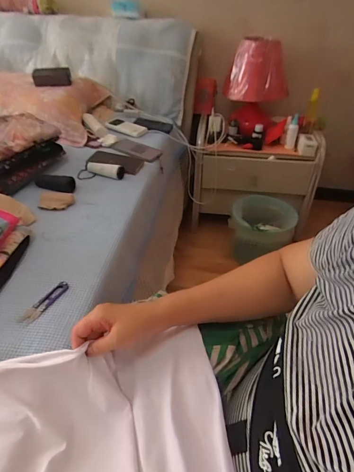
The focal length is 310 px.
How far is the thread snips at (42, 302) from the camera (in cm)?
55.1
